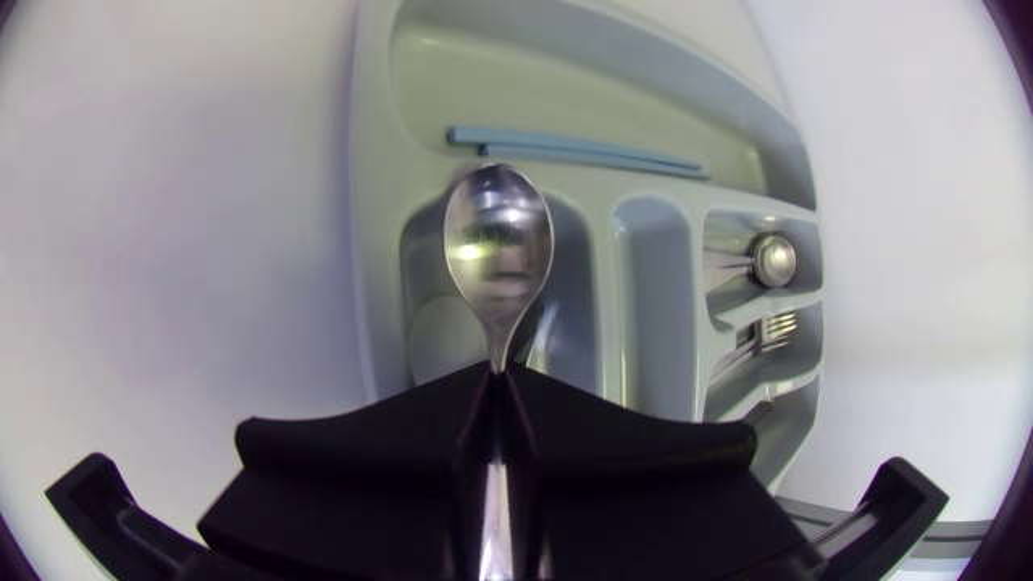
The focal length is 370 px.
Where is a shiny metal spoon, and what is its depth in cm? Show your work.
Pixel: (496, 212)
Edges: (449, 269), (549, 269)
Apparent size = 549 - 449 = 100 px
Real size ≈ 2.6 cm
Distance = focal length * real size / apparent size = 370 * 2.6 / 100 = 9.6 cm
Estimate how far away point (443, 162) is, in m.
0.093
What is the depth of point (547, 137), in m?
0.148
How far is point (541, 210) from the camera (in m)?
0.096
